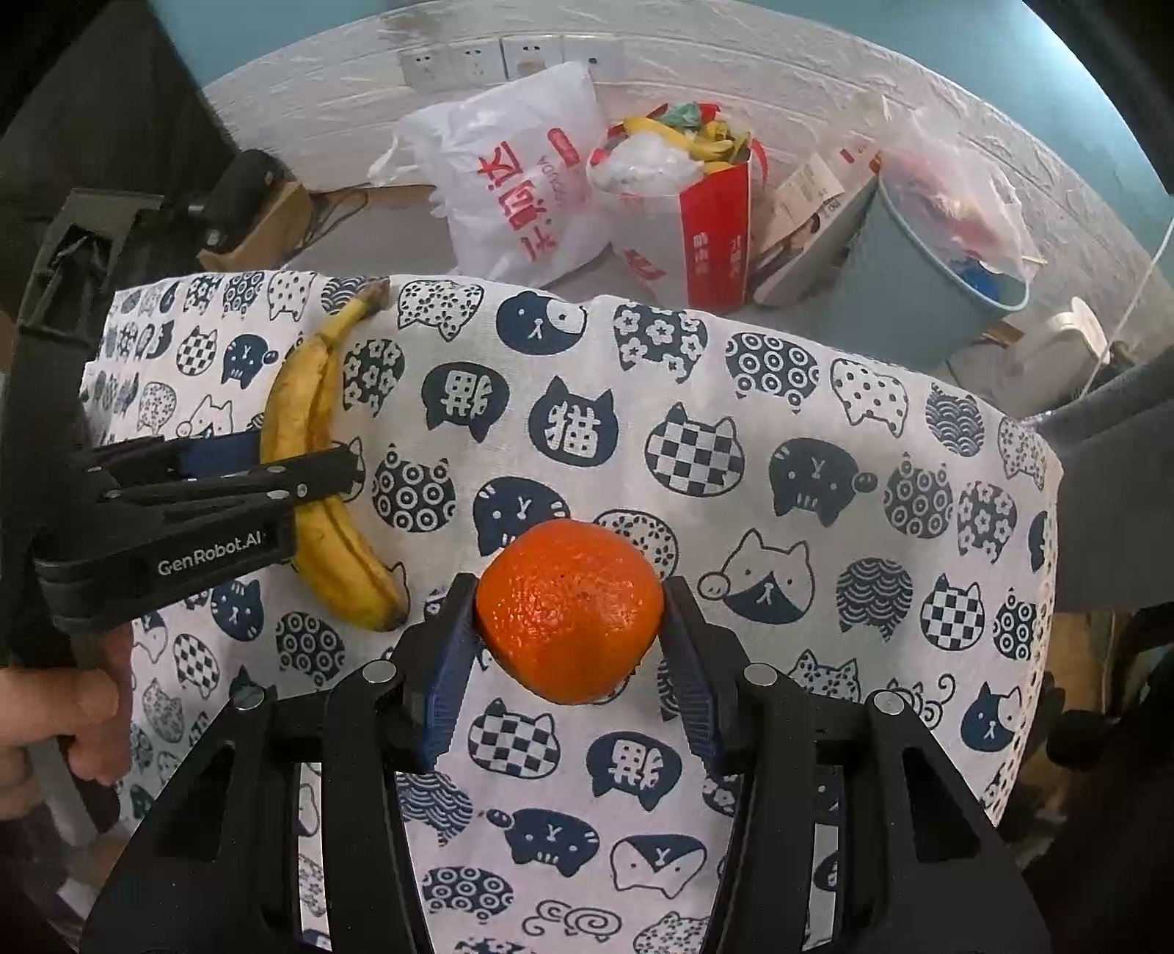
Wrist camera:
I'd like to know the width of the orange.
0.042 m.

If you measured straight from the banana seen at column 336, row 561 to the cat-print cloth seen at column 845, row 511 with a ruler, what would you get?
0.205 m.

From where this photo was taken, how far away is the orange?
0.095 m.

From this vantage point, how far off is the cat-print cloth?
0.160 m.

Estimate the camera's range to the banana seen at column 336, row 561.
0.158 m.

